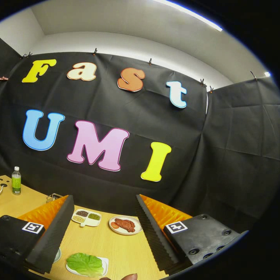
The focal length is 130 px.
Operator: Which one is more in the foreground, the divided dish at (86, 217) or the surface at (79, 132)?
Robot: the divided dish at (86, 217)
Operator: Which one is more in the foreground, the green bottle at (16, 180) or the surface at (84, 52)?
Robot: the green bottle at (16, 180)
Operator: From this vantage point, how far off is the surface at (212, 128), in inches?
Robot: 37.0 in
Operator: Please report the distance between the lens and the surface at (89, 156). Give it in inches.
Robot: 29.0 in
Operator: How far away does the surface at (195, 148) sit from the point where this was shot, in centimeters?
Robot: 96.1 cm
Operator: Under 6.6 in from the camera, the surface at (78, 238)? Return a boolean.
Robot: false
